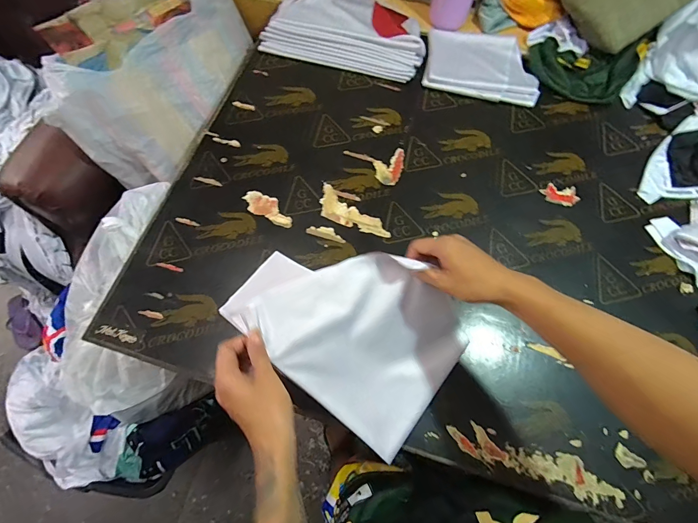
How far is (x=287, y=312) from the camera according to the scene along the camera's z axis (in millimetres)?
457

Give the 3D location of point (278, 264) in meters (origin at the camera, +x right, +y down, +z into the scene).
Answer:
(-0.126, 0.005, 0.607)

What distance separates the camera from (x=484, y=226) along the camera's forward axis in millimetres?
643

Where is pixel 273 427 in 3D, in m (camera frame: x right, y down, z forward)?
(-0.079, 0.173, 0.355)

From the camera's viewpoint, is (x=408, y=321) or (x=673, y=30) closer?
(x=408, y=321)

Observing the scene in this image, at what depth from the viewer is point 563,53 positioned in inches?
30.62

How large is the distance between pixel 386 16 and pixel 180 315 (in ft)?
2.693

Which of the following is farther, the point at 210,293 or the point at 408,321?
the point at 210,293

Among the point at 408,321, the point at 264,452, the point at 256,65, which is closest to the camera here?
the point at 264,452

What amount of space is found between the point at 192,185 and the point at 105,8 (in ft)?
1.278

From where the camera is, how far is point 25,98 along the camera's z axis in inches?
38.58

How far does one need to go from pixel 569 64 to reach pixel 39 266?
1.481 metres

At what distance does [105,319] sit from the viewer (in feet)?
1.892

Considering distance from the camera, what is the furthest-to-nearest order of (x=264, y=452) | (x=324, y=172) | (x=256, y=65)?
(x=256, y=65)
(x=324, y=172)
(x=264, y=452)

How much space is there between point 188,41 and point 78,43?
19.8cm

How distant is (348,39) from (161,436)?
0.983 meters

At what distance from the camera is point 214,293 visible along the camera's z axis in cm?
59.3

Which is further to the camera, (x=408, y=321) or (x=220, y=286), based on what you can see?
(x=220, y=286)

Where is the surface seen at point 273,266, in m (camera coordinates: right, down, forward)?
(-0.134, 0.008, 0.606)

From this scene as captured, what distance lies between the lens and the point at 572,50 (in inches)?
30.42

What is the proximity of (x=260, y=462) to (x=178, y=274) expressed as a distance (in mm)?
376

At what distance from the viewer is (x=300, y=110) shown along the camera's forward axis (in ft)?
2.428

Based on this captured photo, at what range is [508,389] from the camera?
0.539 meters
